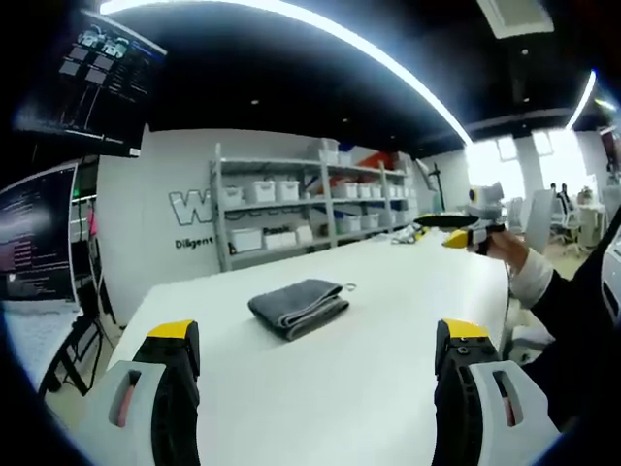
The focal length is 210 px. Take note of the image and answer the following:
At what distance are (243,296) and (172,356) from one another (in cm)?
61.6

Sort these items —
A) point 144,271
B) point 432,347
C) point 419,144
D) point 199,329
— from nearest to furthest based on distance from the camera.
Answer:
point 432,347 → point 199,329 → point 144,271 → point 419,144

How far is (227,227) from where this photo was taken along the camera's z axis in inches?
105.65

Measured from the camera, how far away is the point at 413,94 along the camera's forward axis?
2552mm

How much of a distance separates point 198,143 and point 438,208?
10.643ft

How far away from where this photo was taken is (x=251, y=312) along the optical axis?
462 millimetres

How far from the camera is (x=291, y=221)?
3283 mm

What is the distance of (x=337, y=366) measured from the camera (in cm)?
25.6

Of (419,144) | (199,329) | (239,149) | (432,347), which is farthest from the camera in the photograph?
(419,144)

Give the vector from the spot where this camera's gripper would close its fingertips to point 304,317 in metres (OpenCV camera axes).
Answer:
(-0.016, 0.113, 0.248)

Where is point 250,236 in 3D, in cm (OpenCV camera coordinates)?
(-78.7, 4.8, 248.9)

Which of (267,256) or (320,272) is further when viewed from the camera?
(267,256)

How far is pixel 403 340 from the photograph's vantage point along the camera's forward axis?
28.8 cm

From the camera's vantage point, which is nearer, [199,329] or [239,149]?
[199,329]

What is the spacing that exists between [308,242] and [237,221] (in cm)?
104.4

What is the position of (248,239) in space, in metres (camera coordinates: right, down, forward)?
(-0.809, 0.084, 2.478)

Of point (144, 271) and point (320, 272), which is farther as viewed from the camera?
point (144, 271)

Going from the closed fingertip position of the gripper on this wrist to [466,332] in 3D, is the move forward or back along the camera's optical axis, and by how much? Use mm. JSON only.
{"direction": "back", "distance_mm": 45}

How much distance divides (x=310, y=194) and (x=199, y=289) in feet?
9.468

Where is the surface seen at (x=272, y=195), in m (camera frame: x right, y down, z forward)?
(-0.496, -0.438, 2.389)

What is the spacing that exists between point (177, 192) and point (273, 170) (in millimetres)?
1427

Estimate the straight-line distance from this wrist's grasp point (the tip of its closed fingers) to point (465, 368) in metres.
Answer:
0.096

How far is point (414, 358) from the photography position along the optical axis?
233 mm

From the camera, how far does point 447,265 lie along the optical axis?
2.074ft

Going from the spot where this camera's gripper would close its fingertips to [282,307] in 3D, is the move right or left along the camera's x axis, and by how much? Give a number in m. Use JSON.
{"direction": "left", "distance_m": 0.059}

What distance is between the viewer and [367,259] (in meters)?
0.979

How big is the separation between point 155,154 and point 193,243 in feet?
4.427
